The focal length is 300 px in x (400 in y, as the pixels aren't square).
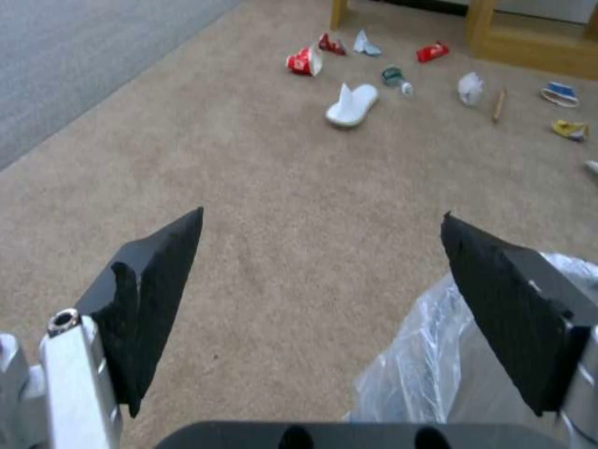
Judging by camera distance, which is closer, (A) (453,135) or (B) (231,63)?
(A) (453,135)

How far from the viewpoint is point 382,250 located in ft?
2.058

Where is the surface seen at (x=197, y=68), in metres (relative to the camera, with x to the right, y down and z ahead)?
(-0.380, -0.443, 1.122)

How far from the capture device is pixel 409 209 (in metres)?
0.709

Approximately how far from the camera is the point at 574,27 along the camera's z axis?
1.440 metres

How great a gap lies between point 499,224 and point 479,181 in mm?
130

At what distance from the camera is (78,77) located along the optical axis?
1044 mm

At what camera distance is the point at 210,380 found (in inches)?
17.69

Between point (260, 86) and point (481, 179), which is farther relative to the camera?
point (260, 86)

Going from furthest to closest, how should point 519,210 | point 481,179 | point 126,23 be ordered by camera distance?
point 126,23, point 481,179, point 519,210

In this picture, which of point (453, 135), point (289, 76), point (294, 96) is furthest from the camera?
point (289, 76)

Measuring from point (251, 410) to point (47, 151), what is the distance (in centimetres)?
74.5

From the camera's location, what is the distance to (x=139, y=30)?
4.489 feet

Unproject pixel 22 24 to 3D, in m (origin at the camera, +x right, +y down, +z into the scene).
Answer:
(-1.208, -0.665, 1.308)

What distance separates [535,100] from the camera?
112.4cm

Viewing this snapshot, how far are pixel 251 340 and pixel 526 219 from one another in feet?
2.191

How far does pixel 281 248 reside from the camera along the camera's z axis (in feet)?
2.015

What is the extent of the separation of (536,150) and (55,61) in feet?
5.425

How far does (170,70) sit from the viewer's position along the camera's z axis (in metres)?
1.098

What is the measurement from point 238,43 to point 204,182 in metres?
0.783

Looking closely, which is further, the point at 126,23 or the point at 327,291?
the point at 126,23

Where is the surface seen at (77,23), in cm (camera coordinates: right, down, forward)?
(-101.8, -70.2, 137.1)

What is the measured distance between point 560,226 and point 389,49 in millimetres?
922
